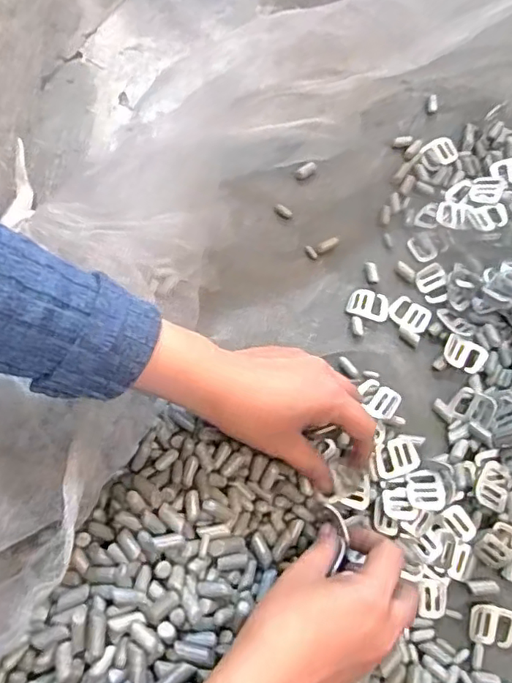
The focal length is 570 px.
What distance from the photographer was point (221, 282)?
0.483 metres

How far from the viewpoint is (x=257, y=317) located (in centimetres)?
47.1

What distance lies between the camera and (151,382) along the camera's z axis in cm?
32.3

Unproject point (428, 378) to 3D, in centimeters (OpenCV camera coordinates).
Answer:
(13.7, 3.0, 45.1)

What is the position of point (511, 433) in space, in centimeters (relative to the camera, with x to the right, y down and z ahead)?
(18.7, 6.7, 41.4)

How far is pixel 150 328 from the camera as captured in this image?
311 millimetres

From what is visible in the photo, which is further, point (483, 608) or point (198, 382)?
point (483, 608)

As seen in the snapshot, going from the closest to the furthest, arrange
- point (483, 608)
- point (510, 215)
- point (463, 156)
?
point (483, 608)
point (510, 215)
point (463, 156)

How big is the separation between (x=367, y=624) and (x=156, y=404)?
192 millimetres

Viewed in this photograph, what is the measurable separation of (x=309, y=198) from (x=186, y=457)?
26.5 cm

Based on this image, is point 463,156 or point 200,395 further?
point 463,156

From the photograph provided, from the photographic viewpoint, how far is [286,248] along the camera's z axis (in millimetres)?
497

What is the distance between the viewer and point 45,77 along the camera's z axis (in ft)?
1.774

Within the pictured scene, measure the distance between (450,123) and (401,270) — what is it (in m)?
0.168

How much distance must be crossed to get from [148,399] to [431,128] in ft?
1.218

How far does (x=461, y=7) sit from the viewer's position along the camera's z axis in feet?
1.490

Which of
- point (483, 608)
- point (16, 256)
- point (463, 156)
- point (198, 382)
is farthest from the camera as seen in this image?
point (463, 156)

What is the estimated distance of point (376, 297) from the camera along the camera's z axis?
0.478m

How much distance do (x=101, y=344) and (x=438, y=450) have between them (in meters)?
0.270

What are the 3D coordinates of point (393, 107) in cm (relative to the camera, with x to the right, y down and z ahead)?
(13.1, -22.3, 54.8)

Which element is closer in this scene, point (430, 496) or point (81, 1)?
point (430, 496)

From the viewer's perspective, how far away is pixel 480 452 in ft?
1.368

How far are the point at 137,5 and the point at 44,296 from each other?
1.405ft
